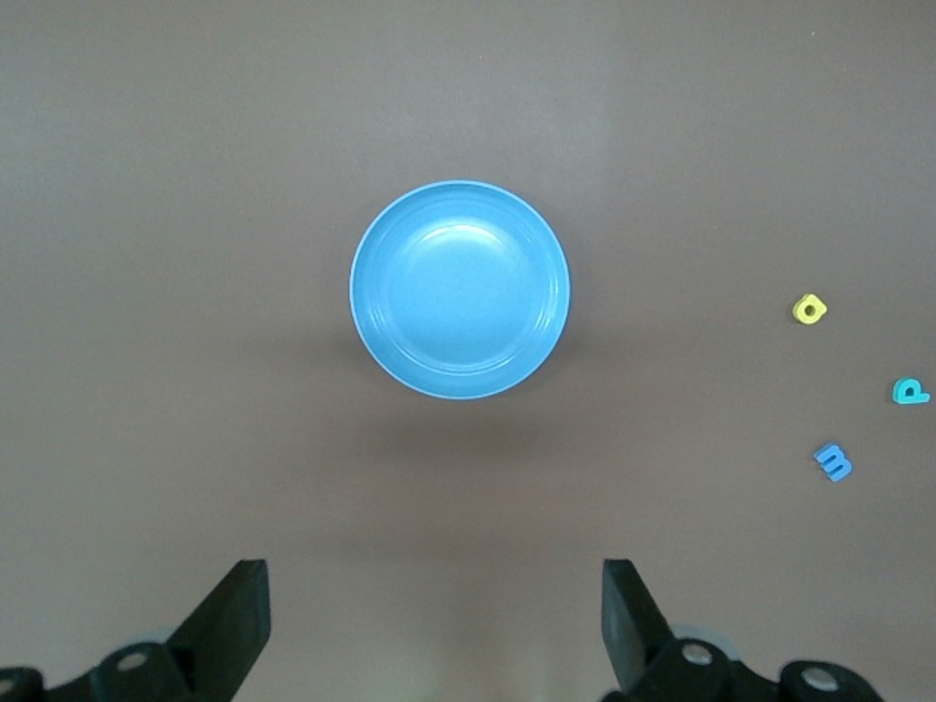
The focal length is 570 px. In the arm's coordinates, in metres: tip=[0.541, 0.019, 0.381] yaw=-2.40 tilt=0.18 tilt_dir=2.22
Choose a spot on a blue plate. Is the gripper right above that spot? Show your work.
Blue plate: pixel (459, 288)
Spot straight below the gripper: (467, 317)
Error right in the image: about -0.007 m
Error up in the image: about 0.027 m
Image right, in the arm's axes = (cos(yaw), sin(yaw)) = (cos(-2.40), sin(-2.40)) = (-0.737, -0.675)
Image up, in the arm's axes = (-sin(yaw), cos(yaw)) = (0.675, -0.737)
Move = error right * image right + error up * image up = -0.007 * (-0.737, -0.675) + 0.027 * (0.675, -0.737) = (0.023, -0.015) m
Target = tip + move = (0.541, 0.019) + (0.023, -0.015) = (0.564, 0.004) m
Length of the move = sqrt(0.023^2 + (-0.015)^2) = 0.027 m
Lined up (within 0.02 m)? 0.027 >= 0.02, so no
